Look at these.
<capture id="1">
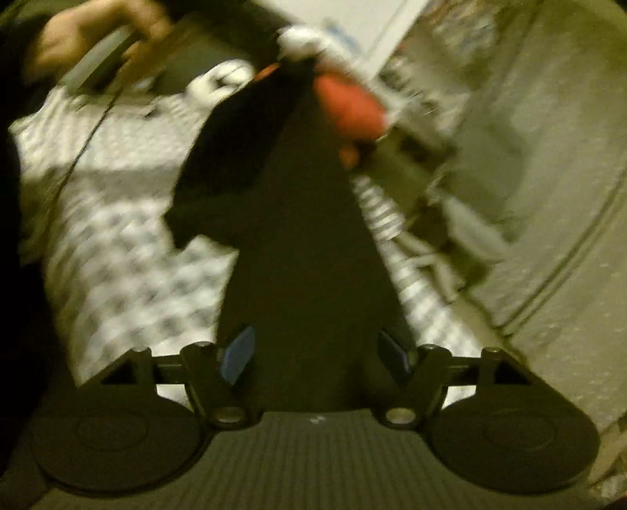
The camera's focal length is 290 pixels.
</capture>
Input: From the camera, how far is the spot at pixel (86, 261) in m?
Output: Around 0.18 m.
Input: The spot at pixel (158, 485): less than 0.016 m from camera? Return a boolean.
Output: False
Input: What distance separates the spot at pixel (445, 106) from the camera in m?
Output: Around 1.64 m.
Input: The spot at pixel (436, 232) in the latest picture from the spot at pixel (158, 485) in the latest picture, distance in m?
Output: Around 1.84 m.
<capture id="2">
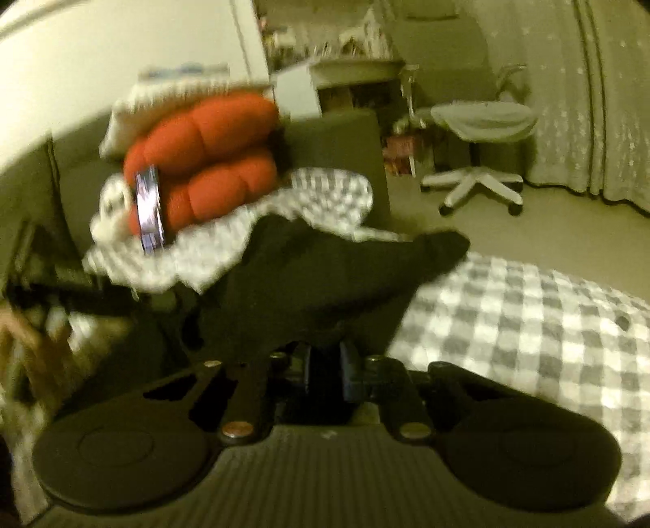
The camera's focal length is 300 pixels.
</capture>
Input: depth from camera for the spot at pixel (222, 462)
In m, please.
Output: Around 0.05 m.
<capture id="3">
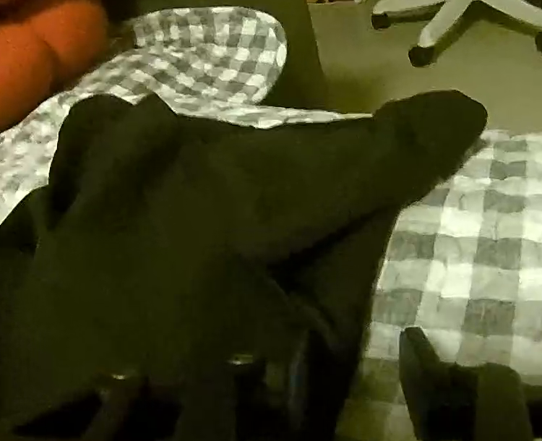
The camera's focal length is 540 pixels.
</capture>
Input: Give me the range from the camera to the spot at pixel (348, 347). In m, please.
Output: Around 0.17 m.
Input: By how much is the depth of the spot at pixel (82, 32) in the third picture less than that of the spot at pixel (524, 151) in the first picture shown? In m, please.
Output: 0.87 m.
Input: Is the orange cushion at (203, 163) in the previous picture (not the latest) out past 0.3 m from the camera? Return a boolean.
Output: True
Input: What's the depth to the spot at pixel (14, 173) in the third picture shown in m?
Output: Around 0.35 m.
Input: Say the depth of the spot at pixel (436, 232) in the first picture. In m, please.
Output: Around 1.69 m.
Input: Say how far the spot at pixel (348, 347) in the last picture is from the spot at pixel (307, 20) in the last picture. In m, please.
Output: Around 0.57 m.
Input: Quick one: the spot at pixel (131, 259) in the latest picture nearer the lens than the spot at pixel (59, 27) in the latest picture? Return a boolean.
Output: True
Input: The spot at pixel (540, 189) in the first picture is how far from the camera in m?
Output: Around 1.33 m.
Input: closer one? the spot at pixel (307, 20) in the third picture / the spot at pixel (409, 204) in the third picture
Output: The spot at pixel (409, 204) in the third picture.
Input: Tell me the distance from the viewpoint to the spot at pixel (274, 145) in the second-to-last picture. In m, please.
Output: Around 0.63 m.
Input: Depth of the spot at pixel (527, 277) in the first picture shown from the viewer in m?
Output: Around 1.41 m.
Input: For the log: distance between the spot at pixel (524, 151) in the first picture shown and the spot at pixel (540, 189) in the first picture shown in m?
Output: Around 0.26 m.
